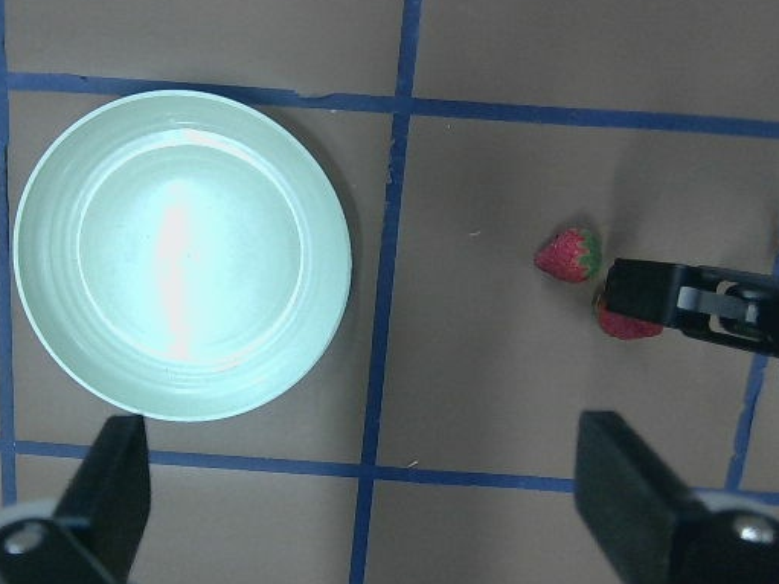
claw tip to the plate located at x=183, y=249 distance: 11.5 inches.
